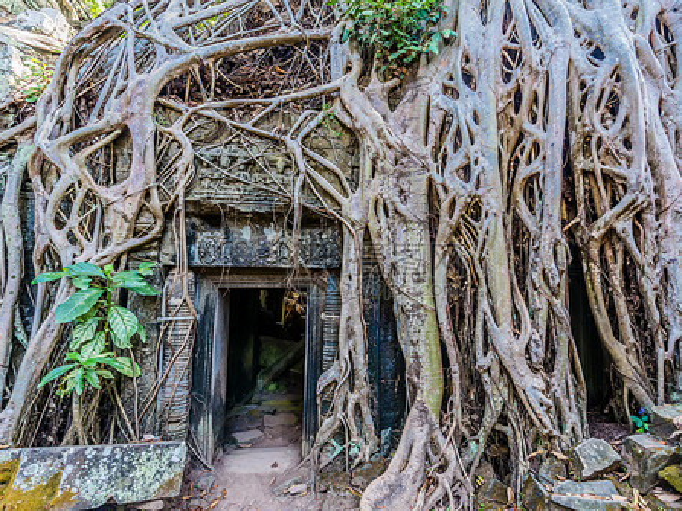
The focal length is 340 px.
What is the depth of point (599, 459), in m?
2.00
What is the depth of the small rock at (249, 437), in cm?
356.6
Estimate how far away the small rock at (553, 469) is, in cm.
214.3
